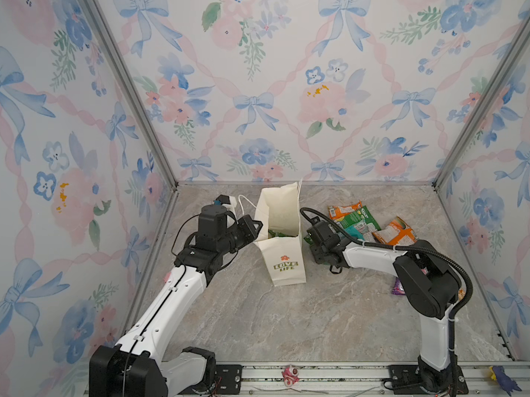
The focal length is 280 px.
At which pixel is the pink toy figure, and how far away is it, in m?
(289, 374), 0.720 m
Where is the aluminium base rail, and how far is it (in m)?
(270, 391), 0.741 m
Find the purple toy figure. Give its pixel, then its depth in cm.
(508, 384), 73.1 cm
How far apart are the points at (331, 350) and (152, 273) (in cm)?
66.1
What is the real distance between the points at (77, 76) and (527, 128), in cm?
123.8
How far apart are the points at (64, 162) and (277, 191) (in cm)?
53.9
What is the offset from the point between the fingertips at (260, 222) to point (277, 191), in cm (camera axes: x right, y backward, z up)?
4.5, -6.3, 9.6
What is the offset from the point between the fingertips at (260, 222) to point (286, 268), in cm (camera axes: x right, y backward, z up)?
7.5, -4.5, -14.1
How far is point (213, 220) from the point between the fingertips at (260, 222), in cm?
23.3
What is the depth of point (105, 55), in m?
0.82
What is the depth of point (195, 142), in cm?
110.8
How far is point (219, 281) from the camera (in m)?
0.94
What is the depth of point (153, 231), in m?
1.12
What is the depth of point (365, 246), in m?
0.67
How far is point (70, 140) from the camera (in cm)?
67.2
